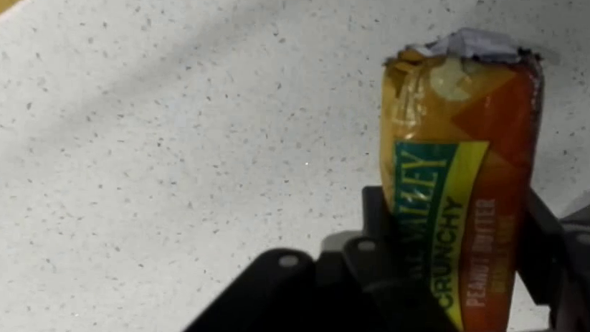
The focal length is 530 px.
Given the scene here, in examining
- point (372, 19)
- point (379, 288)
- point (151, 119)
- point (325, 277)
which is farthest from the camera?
point (151, 119)

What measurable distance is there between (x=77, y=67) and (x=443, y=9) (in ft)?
0.599

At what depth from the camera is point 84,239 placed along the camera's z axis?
31.7 cm

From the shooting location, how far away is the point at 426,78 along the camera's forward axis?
0.126 meters

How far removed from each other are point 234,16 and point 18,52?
106mm

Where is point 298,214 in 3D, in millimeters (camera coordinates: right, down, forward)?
(2, 28, 304)

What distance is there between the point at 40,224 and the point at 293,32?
181 millimetres

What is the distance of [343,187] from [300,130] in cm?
4.2

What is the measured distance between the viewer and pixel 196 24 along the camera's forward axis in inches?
10.28

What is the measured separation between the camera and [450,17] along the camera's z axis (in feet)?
0.831

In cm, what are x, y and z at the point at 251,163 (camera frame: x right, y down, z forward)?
(-2.3, -0.1, 29.2)

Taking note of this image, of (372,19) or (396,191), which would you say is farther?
(372,19)

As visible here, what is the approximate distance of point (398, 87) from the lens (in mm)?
131

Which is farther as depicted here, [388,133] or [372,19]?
[372,19]

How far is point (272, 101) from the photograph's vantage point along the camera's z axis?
0.276 metres

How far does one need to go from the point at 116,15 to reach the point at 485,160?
199mm

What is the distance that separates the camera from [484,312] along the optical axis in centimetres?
14.7

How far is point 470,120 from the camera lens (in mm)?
126

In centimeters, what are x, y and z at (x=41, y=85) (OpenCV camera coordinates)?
(-12.6, -4.0, 27.8)

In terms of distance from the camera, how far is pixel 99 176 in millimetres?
298

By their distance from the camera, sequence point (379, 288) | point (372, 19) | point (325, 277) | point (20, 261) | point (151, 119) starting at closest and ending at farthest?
point (379, 288) → point (325, 277) → point (372, 19) → point (151, 119) → point (20, 261)

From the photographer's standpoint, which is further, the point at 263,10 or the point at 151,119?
the point at 151,119
